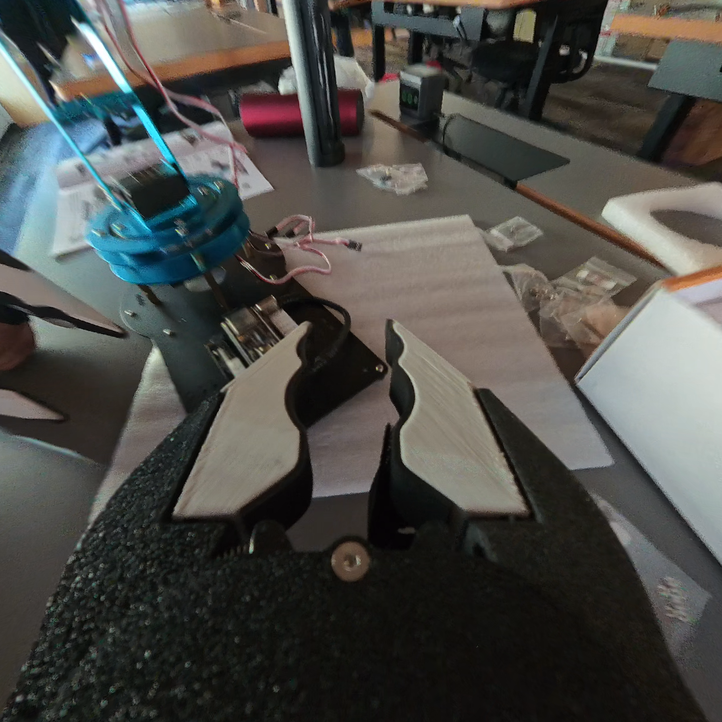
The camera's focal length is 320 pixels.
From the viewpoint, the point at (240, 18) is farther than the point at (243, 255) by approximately 35.6 inches.
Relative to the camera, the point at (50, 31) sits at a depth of 7.9 inches.
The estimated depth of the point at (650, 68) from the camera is 115.2 inches.
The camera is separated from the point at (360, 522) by 7.2 inches.
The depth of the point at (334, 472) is 7.8 inches.
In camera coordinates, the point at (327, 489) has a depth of 7.6 inches.
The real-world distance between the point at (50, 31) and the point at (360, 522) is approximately 14.5 inches.
